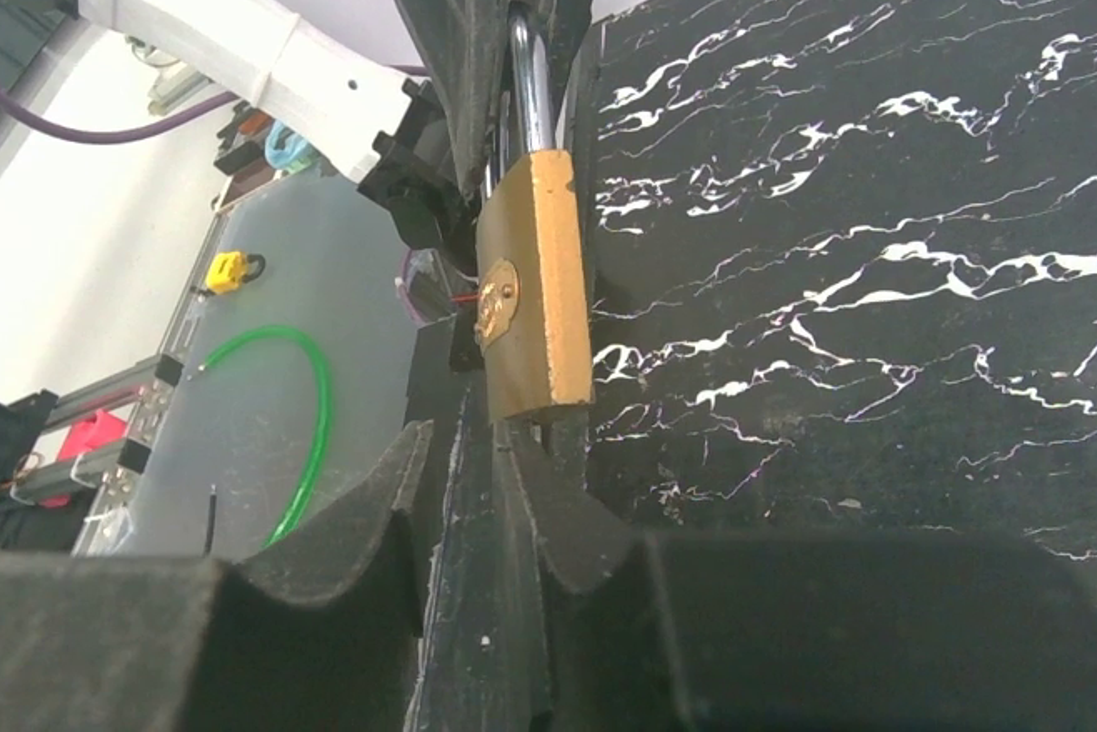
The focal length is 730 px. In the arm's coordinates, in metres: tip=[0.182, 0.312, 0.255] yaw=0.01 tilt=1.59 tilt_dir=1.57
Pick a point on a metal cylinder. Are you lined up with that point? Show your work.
Metal cylinder: pixel (527, 40)
Spot straight below the gripper: (793, 693)
Offset right in the image: about 0.040 m, ignoring height (the point only appears left of the landing spot because of the viewpoint)
Offset up in the image: about 0.070 m
Image right, in the arm's axes = (cos(yaw), sin(yaw)) = (cos(0.01), sin(0.01)) = (1.000, 0.010)
Image up, in the arm's axes = (-sin(yaw), cos(yaw)) = (-0.010, 1.000)
Move = offset right * image right + offset up * image up = 0.040 * (1.000, 0.010) + 0.070 * (-0.010, 1.000) = (0.039, 0.070) m
Goal = tip + move = (0.182, 0.312) + (0.039, 0.070) = (0.221, 0.382) m
Length of the move = sqrt(0.039^2 + 0.070^2) = 0.080 m
Lined up (within 0.02 m)? 0.080 >= 0.02, so no
